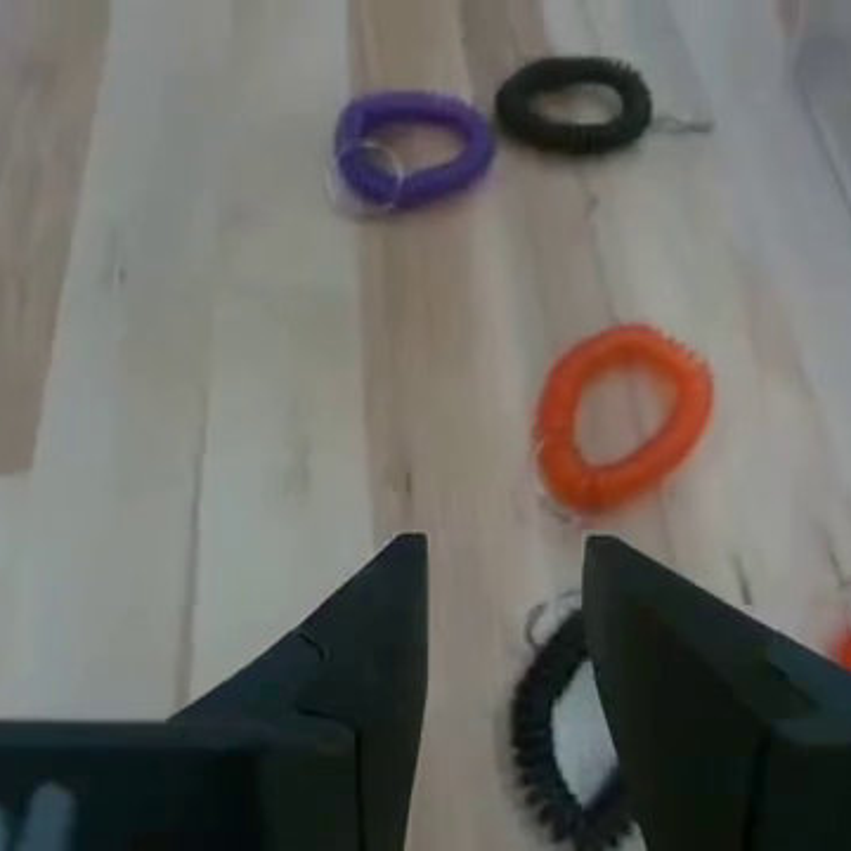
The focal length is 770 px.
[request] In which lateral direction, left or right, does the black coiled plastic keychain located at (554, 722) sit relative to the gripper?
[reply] right
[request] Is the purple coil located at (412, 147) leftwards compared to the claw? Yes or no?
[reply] yes
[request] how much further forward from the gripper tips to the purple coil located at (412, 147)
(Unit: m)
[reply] 0.180
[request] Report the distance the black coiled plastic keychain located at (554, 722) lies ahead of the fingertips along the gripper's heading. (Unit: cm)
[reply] 4.5
